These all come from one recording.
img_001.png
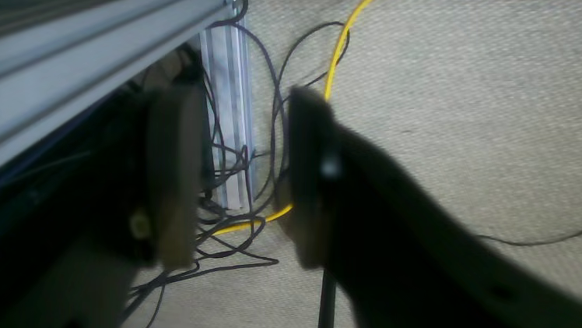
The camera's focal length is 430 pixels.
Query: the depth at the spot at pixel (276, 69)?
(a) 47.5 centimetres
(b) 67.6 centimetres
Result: (b) 67.6 centimetres
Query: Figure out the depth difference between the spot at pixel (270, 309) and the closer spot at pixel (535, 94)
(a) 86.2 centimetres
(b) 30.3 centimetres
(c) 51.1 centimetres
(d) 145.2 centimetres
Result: (b) 30.3 centimetres
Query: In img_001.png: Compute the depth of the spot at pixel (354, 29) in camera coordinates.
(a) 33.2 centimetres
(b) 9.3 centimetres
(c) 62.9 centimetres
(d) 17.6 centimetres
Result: (c) 62.9 centimetres
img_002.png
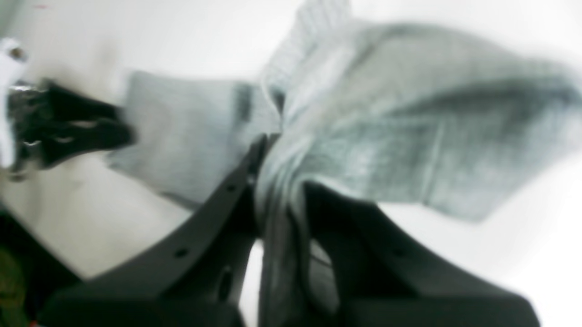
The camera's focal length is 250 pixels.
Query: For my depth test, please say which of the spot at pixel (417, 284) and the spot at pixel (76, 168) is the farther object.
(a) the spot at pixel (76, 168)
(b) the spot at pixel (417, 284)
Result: (a) the spot at pixel (76, 168)
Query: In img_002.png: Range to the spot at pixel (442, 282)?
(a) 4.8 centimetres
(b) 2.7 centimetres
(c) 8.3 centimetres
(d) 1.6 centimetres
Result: (a) 4.8 centimetres
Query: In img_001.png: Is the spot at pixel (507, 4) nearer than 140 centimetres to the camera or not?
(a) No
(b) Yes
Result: (b) Yes
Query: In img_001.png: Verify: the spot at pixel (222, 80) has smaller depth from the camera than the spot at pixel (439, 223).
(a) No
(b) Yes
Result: (a) No
